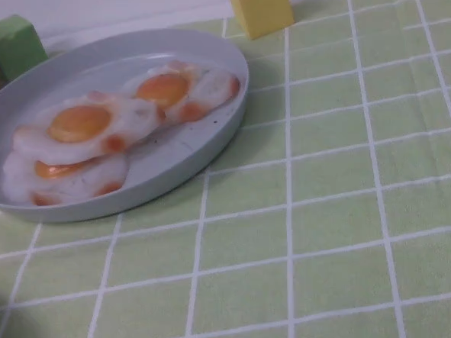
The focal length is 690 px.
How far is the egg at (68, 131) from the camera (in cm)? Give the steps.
True span ≈ 8.9 cm
Opposite edges: (12, 145), (161, 109)
Span in pixels = √((161 − 12)² + (145 − 109)²) = 153 px
Depth = focal length × true span ÷ span in pixels = 690 × 8.9 ÷ 153 = 40.1 cm
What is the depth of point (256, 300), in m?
0.320
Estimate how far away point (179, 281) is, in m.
0.339
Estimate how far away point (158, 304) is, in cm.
33.1
